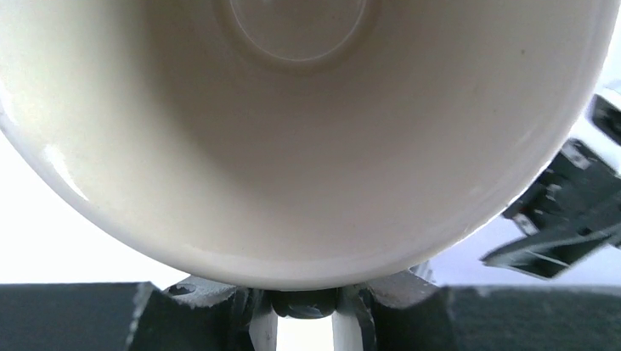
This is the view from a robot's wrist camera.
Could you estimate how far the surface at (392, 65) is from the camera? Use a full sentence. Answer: Along the camera's viewing axis, the surface at (392, 65) is 12.9 cm out.
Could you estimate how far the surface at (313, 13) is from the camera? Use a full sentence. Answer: The camera is separated from the surface at (313, 13) by 15.7 cm.
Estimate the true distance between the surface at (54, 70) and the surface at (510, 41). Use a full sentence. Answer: The real-world distance between the surface at (54, 70) and the surface at (510, 41) is approximately 10.3 cm.
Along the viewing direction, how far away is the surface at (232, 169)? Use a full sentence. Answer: The camera's distance to the surface at (232, 169) comes out to 10.4 cm.
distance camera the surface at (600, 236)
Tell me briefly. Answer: The scene depth at the surface at (600, 236) is 30.7 cm.
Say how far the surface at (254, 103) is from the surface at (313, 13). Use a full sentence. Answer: The distance separating the surface at (254, 103) and the surface at (313, 13) is roughly 5.2 cm.
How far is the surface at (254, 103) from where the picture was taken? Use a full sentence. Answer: From the lens, the surface at (254, 103) is about 13.8 cm away.
